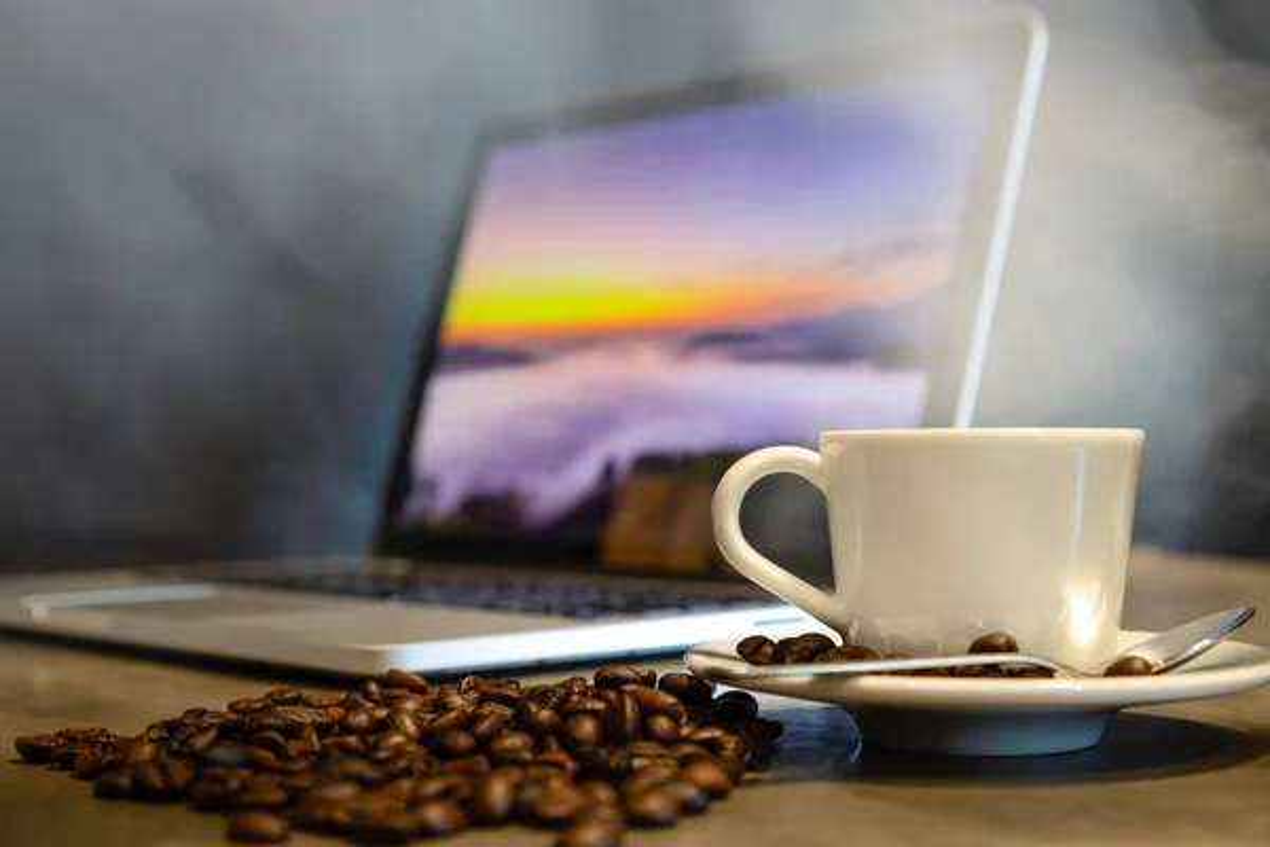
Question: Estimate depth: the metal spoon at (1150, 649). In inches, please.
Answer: 22 inches

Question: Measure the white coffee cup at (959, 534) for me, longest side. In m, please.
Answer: 0.10 metres

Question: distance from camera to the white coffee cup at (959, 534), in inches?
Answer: 22 inches

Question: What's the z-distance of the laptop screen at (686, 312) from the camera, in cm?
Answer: 90 centimetres

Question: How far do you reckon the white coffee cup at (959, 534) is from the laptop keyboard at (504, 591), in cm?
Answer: 30 centimetres

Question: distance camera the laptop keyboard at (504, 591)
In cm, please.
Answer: 82 centimetres

